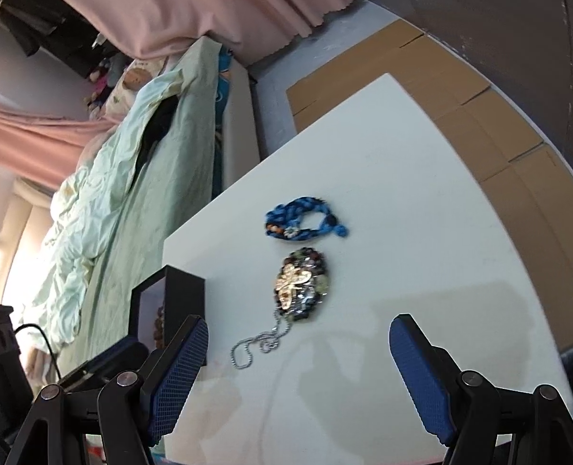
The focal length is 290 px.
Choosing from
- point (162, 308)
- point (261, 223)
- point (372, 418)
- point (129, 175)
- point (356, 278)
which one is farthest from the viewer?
point (129, 175)

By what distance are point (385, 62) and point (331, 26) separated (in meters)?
0.65

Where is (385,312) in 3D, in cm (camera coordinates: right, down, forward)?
(7.3, 6.0, 20.4)

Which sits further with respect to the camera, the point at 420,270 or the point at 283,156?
the point at 283,156

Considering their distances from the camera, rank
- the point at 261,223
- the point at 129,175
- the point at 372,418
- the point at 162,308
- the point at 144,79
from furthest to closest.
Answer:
the point at 144,79
the point at 129,175
the point at 162,308
the point at 261,223
the point at 372,418

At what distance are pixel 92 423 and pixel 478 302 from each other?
0.21m

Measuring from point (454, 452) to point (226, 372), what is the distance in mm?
279

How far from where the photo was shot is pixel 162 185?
0.64 m

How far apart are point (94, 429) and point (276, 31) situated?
5.824ft

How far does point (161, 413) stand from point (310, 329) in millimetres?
187

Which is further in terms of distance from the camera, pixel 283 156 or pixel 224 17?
pixel 224 17

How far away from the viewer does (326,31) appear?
4.461ft

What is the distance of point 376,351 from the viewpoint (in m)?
0.20

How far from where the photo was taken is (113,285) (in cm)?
62.0

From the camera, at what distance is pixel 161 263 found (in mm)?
487

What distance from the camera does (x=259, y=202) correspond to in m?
0.35

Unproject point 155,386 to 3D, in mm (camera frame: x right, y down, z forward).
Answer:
(-38, 44, 70)

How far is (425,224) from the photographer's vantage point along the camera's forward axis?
0.680 ft

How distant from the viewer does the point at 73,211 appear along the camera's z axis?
1196 millimetres

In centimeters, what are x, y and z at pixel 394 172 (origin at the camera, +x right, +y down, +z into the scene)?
(9.5, -5.3, 24.3)

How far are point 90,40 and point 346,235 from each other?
2.51 metres

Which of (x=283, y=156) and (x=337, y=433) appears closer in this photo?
(x=337, y=433)

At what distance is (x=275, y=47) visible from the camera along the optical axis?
146.8cm
